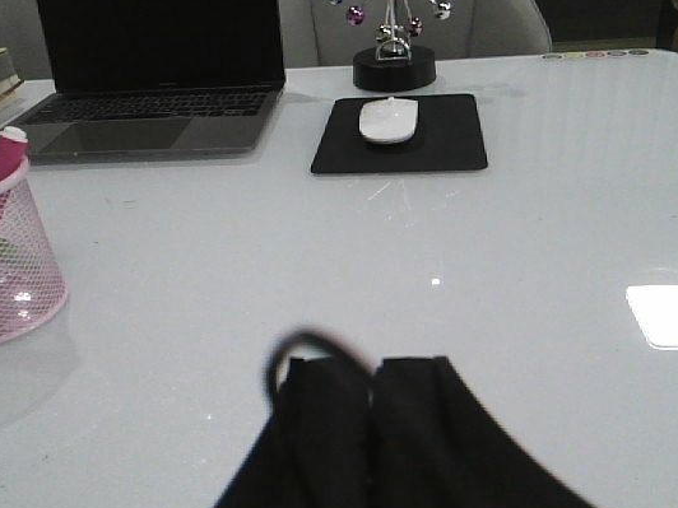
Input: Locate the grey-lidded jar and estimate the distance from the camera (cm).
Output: Grey-lidded jar not visible.
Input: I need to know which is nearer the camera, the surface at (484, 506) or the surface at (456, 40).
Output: surface at (484, 506)
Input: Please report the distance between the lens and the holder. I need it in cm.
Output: 39.0
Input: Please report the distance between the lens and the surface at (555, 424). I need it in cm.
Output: 31.5
